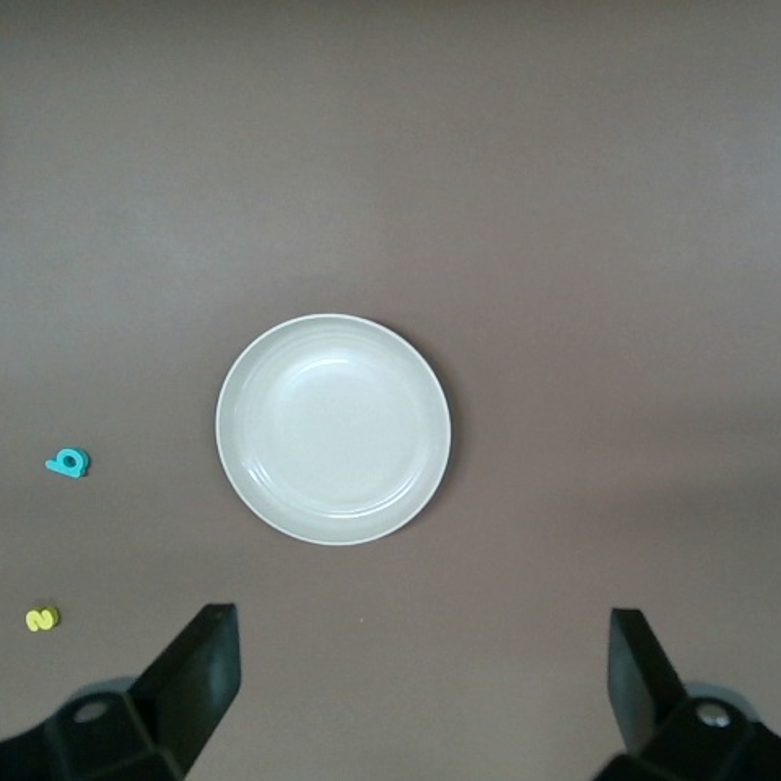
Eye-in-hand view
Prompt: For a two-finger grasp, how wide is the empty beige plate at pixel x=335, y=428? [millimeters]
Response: Just about 200 millimeters.

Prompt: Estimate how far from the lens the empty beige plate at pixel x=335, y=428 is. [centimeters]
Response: Roughly 54.7 centimeters from the viewpoint.

